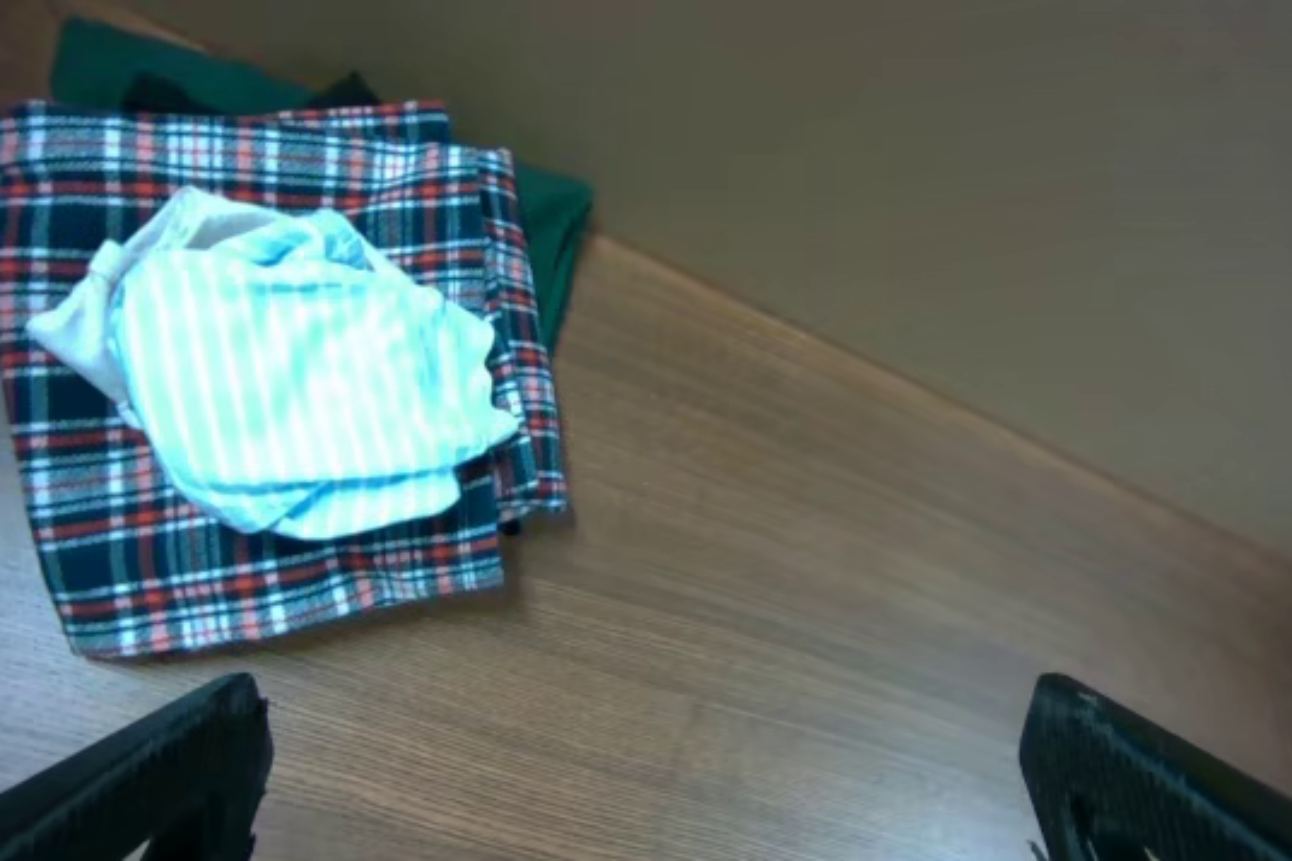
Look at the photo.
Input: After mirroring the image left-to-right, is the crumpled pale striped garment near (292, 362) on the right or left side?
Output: Right.
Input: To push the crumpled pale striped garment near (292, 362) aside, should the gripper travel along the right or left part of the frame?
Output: Left.
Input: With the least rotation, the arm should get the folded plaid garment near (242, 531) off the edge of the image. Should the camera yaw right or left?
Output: Right.
